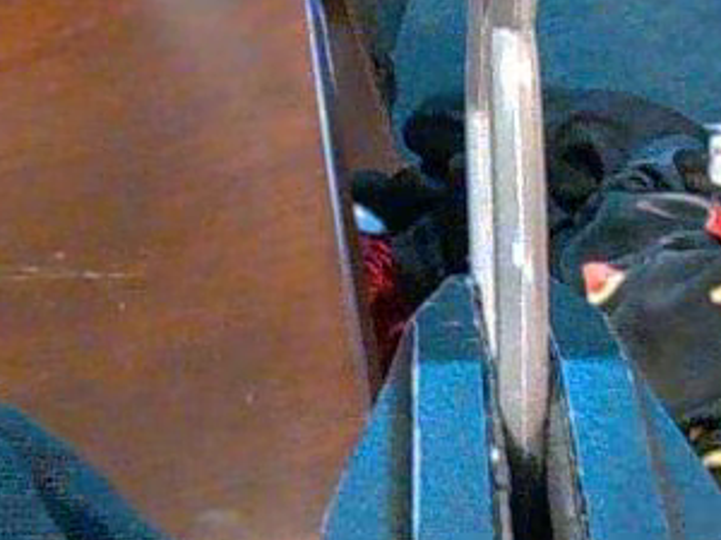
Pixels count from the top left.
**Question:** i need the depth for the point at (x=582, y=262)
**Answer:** The point at (x=582, y=262) sits about 0.416 meters away.

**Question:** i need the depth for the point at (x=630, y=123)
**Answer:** The point at (x=630, y=123) sits about 0.525 meters away.

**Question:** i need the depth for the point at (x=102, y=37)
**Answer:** The point at (x=102, y=37) sits about 0.326 meters away.

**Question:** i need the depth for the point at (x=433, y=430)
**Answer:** The point at (x=433, y=430) sits about 0.080 meters away.

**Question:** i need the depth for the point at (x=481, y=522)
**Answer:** The point at (x=481, y=522) sits about 0.072 meters away.

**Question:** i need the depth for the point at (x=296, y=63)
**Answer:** The point at (x=296, y=63) sits about 0.285 meters away.

